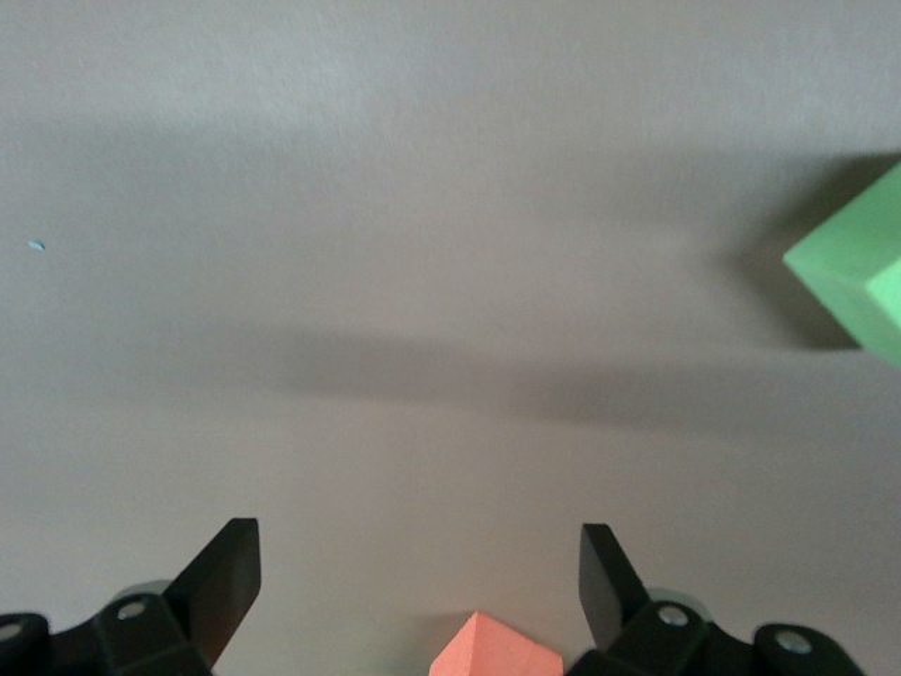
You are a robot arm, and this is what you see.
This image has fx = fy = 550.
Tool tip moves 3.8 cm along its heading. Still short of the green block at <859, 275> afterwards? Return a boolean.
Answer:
False
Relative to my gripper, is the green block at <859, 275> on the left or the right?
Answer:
Right
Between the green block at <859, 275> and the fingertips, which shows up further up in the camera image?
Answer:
The green block at <859, 275>
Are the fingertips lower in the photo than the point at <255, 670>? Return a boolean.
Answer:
False
